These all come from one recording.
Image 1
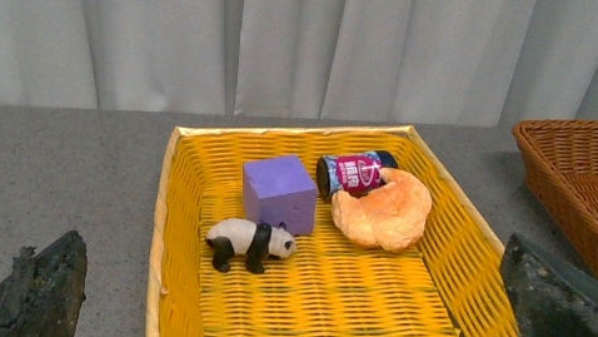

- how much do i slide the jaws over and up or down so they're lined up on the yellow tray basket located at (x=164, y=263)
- Jog 7.0 centimeters to the left and 19.4 centimeters down.
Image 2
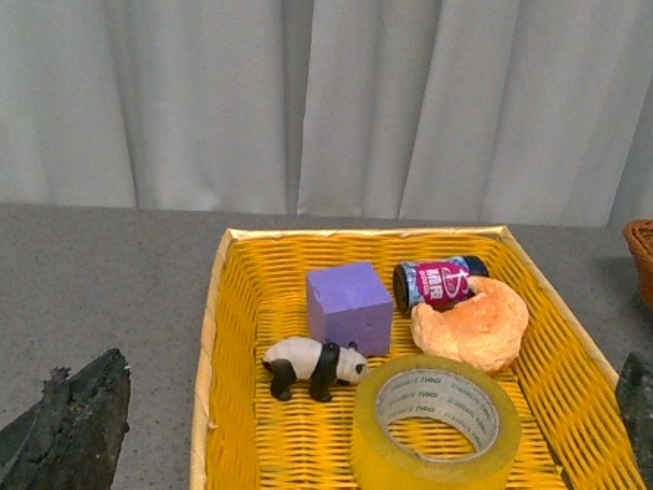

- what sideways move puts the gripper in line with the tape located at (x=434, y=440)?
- It's 7.9 centimeters to the right.
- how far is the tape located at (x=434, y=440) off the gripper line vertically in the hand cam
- You need 26.2 centimeters down.
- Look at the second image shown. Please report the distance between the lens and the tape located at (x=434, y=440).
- About 43.3 centimeters.
